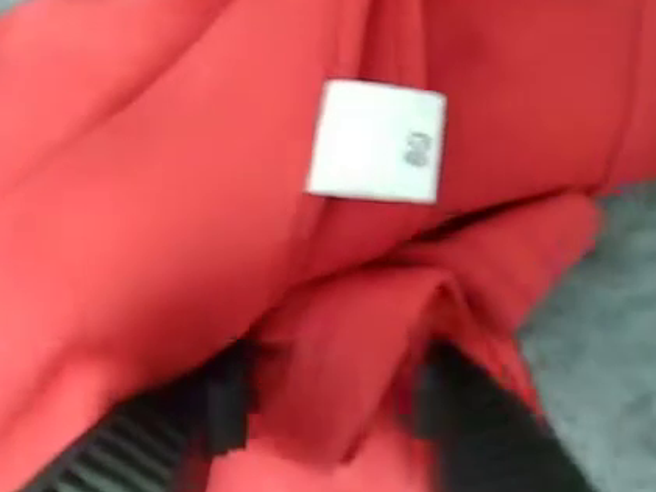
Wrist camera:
Operator: Is distance camera to the surface at 56,59 smaller than 8.3 inches? Reply YES or NO.
Robot: YES
Operator: What's the depth of the surface at 488,192 in this frame, in inches?
Robot: 4.6 inches
Operator: Checking: how far is the surface at 633,435 from my camera right now, in inches?
Robot: 5.4 inches
Operator: What's the camera's distance to the surface at 519,246, in inches?
Robot: 4.7 inches
Operator: Tell me which of the surface at 596,458 and the surface at 466,38 is more distant from the lens.
Robot: the surface at 596,458
Operator: depth from camera for the surface at 583,346
Report lengths in inches.
Robot: 5.3 inches
